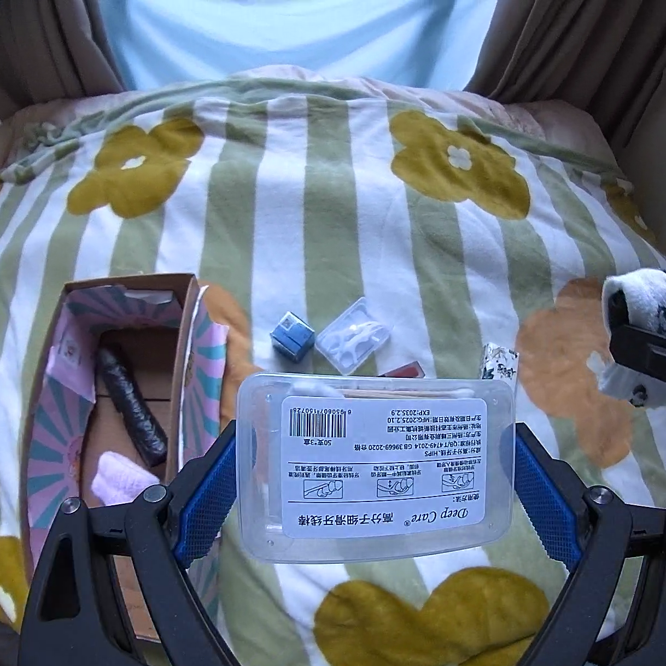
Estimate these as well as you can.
Operator: the small blue box at (292, 337), width
1) 4 cm
2) 9 cm
Robot: 1) 4 cm
Operator: Between the small blue box at (292, 337) and the flowered bed blanket at (304, 198), what's the distance?
1) 33 cm
2) 54 cm
3) 20 cm
4) 12 cm
Robot: 3) 20 cm
Operator: What distance is the flowered bed blanket at (304, 198) from the camera at?
1) 42 cm
2) 114 cm
3) 189 cm
4) 69 cm
Robot: 1) 42 cm
